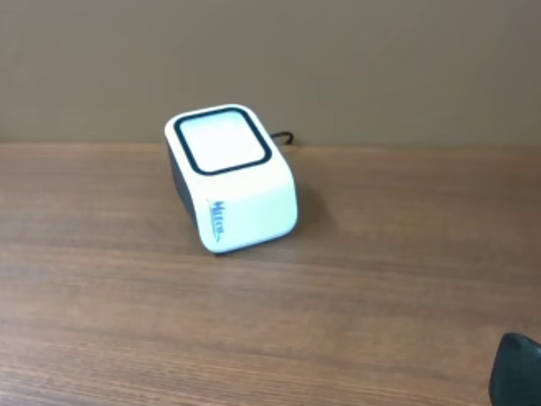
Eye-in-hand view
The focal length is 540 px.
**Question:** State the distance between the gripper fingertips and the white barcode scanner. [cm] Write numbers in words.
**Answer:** Thirty-five centimetres.

